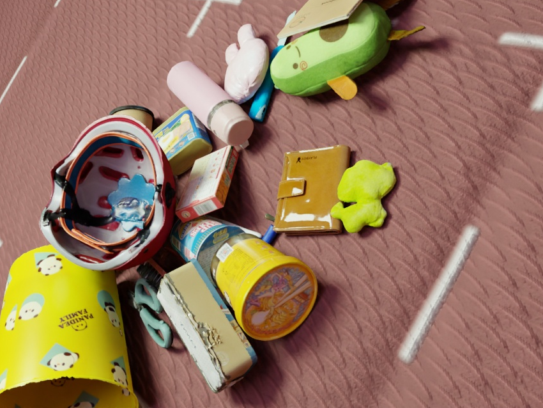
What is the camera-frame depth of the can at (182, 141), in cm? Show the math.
Opposite edges: (165, 154), (203, 124)
Real span across the view ≈ 8.8 cm
Apparent span = √((203 - 165)² + (154 - 124)²) = 48 px
Focal length ≈ 590 px
Depth = focal length · real span / apparent span = 590 · 8.8 / 48 = 108.2 cm
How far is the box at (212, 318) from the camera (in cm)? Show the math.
Opposite edges: (173, 270), (239, 380)
Real span across the view ≈ 17.8 cm
Apparent span = √((239 - 173)² + (380 - 270)²) = 128 px
Depth = focal length · real span / apparent span = 590 · 17.8 / 128 = 82.0 cm
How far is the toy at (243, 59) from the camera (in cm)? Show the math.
Opposite edges: (248, 23), (244, 102)
Real span across the view ≈ 13.9 cm
Apparent span = √((248 - 244)² + (102 - 23)²) = 79 px
Depth = focal length · real span / apparent span = 590 · 13.9 / 79 = 103.8 cm
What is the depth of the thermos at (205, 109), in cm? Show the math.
Opposite edges: (172, 66), (248, 144)
Real span across the view ≈ 18.8 cm
Apparent span = √((248 - 172)² + (144 - 66)²) = 109 px
Depth = focal length · real span / apparent span = 590 · 18.8 / 109 = 101.8 cm
